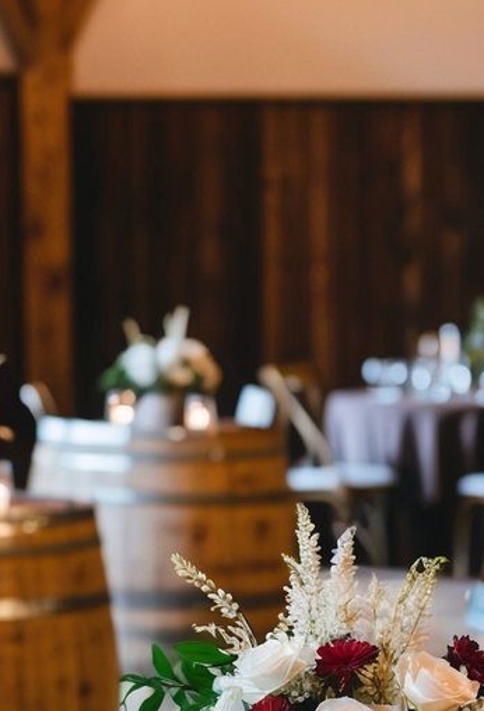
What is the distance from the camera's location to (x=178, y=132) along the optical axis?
1230cm

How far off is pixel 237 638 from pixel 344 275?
32.6ft

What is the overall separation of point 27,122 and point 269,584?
541 centimetres

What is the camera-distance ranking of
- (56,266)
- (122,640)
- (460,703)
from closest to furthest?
(460,703)
(122,640)
(56,266)

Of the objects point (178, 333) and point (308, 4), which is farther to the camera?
point (308, 4)

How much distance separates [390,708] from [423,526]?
8.39 meters

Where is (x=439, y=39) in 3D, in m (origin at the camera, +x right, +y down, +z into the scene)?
(1.06, -1.69, 12.11)

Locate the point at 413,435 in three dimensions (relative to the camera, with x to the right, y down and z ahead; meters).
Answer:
(0.75, 0.35, 9.79)

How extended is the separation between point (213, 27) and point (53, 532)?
296 inches

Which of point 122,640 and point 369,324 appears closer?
point 122,640

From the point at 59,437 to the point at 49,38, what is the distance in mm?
4984

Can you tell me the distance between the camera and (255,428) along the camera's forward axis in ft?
24.2

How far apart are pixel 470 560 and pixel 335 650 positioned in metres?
8.51

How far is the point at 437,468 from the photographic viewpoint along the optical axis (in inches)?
383

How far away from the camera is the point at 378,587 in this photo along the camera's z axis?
2.25 metres

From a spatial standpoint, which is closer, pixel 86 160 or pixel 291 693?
pixel 291 693

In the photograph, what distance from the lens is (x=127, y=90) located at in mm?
12358

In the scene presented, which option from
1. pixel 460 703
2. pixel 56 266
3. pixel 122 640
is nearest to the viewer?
pixel 460 703

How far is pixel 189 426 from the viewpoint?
7.64 m

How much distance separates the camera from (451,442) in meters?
9.77

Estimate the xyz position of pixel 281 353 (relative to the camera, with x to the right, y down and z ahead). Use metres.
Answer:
(0.22, -0.01, 12.32)

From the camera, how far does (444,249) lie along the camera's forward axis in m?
12.2

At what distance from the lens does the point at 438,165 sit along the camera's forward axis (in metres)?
12.2
